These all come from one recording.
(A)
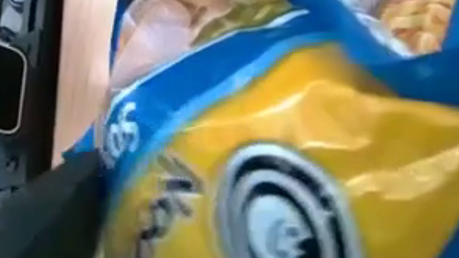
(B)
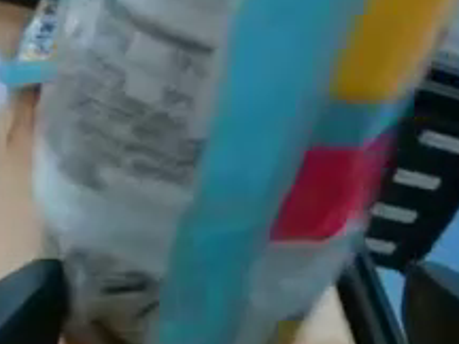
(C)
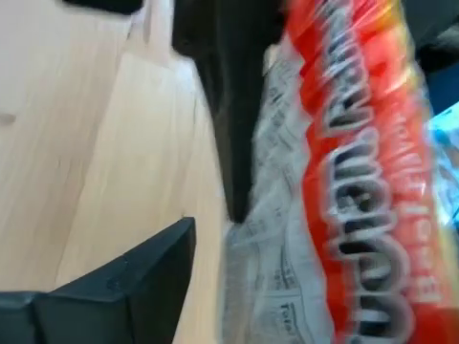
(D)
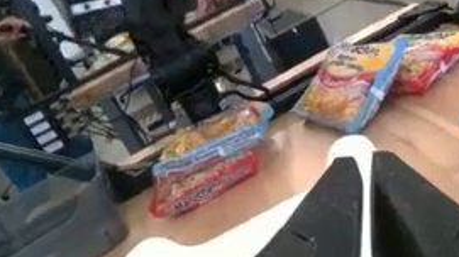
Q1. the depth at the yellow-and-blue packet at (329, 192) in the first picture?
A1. 3 inches or so.

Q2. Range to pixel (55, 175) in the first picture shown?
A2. Looks like 3 inches.

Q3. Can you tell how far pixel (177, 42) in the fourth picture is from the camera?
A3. The depth is 28 inches.

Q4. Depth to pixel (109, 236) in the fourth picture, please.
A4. About 25 inches from the camera.

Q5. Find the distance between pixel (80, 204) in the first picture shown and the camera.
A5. Its depth is about 3 inches.

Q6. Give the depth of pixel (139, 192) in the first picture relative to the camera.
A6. I'd say 3 inches.

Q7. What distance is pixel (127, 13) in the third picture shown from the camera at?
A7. Close to 6 inches.

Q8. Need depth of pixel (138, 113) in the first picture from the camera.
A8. It's 3 inches away.

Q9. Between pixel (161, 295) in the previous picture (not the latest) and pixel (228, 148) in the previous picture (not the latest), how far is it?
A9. I'd say 2 inches.

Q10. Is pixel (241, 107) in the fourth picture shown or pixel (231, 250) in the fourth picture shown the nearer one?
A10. Pixel (231, 250) in the fourth picture shown, I think.

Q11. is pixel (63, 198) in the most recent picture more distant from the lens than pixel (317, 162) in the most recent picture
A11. yep

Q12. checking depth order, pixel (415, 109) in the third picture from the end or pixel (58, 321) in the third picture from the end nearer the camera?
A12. Pixel (58, 321) in the third picture from the end is closer.

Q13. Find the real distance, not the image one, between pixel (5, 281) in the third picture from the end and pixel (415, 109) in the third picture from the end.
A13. Around 23 inches.

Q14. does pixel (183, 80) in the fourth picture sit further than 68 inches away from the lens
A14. nope

